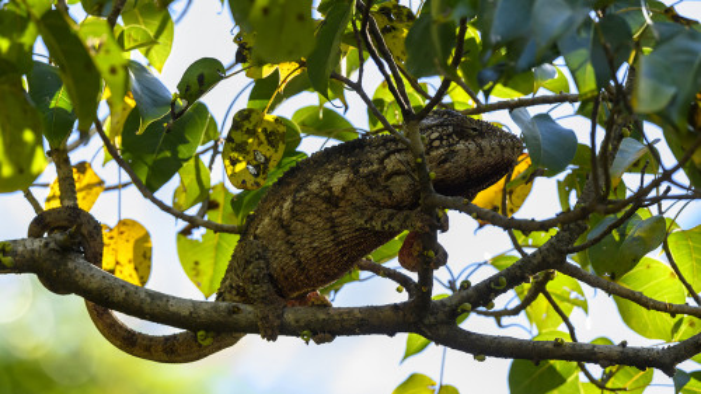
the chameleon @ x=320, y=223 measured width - 7.4 cm
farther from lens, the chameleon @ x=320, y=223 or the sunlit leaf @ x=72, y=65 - The chameleon
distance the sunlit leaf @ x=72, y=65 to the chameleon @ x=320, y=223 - 26.4 cm
